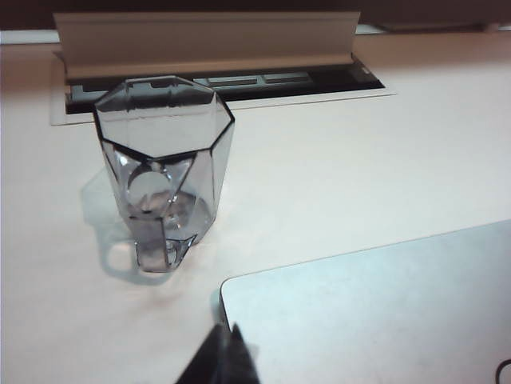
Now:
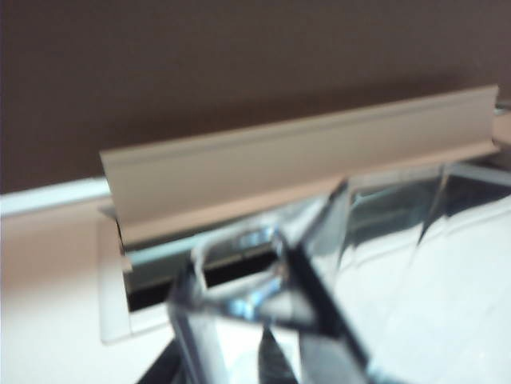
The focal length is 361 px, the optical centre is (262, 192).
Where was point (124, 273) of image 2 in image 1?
[66, 94]
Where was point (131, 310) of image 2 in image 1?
[67, 113]
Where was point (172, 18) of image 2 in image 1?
out of view
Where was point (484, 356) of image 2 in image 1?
[241, 160]
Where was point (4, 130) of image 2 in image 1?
out of view
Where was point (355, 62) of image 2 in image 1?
out of view
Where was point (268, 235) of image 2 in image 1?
hidden
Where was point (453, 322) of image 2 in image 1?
[237, 146]
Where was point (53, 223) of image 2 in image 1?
[21, 57]
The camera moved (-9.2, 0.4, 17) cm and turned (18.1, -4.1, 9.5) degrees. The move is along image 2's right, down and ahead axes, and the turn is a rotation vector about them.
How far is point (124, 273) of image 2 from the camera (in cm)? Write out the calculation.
Match in image 1: (66, 94)
Lens distortion: small
Corrected for the turn = (66, 94) rotated by (-18.1, 4.1, -9.5) degrees = (98, 241)
Disparity in y = 241 − 273 = -32 px
Pixels from centre = 241 − 192 = 49 px
Depth = (focal length × move down − pixels from centre × move ahead) / disparity = (361 × 0.4 − 49 × 17) / (-32) = (144.4 − 833) / (-32) = -688.6 / (-32) = 21.5 cm
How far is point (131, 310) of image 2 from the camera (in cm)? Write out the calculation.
Match in image 1: (67, 113)
Lens distortion: small
Corrected for the turn = (67, 113) rotated by (-18.1, 4.1, -9.5) degrees = (99, 258)
Disparity in y = 258 − 310 = -52 px
Pixels from centre = 258 − 192 = 66 px
Depth = (focal length × move down − pixels from centre × move ahead) / disparity = (361 × 0.4 − 66 × 17) / (-52) = (144.4 − 1122) / (-52) = -977.6 / (-52) = 18.8 cm
